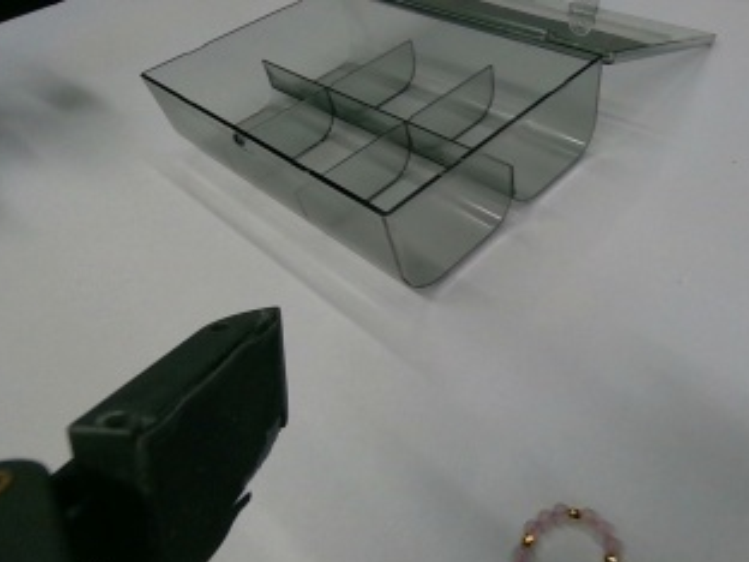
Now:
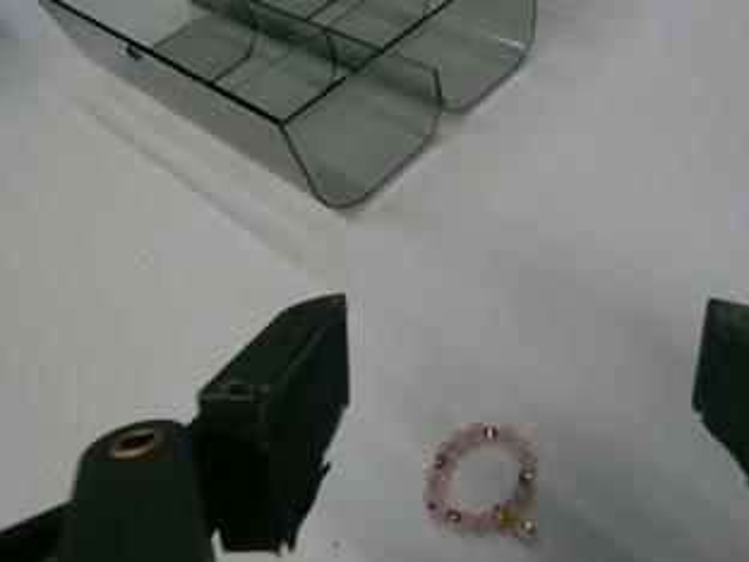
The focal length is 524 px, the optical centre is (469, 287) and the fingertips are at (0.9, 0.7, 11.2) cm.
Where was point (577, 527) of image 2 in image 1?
out of view
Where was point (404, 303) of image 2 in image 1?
[482, 382]
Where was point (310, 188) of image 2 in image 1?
[397, 270]
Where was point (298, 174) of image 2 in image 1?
[389, 257]
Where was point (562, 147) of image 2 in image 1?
[624, 239]
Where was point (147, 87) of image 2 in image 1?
[235, 164]
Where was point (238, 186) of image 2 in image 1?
[319, 260]
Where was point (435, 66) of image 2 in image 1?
[512, 162]
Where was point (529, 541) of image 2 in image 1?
out of view
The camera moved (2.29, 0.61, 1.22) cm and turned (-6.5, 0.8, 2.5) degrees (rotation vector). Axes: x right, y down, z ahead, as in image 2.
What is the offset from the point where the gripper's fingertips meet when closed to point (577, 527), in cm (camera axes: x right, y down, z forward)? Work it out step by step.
In image 1: out of view, so can't triangulate
Depth ≈ 12.1 cm
Right of the camera = (x - centre x) * depth / focal length = (577 - 469) * 12.1 / 524 = 2.5 cm
Down from the camera = (y - centre y) * depth / focal length = (527 - 287) * 12.1 / 524 = 5.5 cm
From the fingertips = (right, down, depth) - fingertips = (2.5, 5.5, 12.1) - (0.9, 0.7, 11.2) = (1.6, 4.8, 0.9) cm
Between the fingers? no
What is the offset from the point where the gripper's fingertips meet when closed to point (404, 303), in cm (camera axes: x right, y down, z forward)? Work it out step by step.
In image 1: (482, 382)
Lens distortion: small
With the camera's turn undone = (482, 382) rotated by (6.5, -0.8, -2.5) degrees = (477, 321)
Parallax in x = 477 - 404 = 73 px
Pixels from centre = 477 - 469 = 8 px
Depth = (focal length * move right - pixels from centre * move ahead) / parallax = (524 * 2.29 - 8 * 1.22) / 73 = (1199.96 - 9.76) / 73 = 1190.2 / 73 = 16.3 cm
Right of the camera = (x - centre x) * depth / focal length = (404 - 469) * 16.3 / 524 = -2.0 cm
Down from the camera = (y - centre y) * depth / focal length = (303 - 287) * 16.3 / 524 = 0.5 cm
From the fingertips = (right, down, depth) - fingertips = (-2.0, 0.5, 16.3) - (0.9, 0.7, 11.2) = (-2.9, -0.2, 5.1) cm
Between the fingers? no
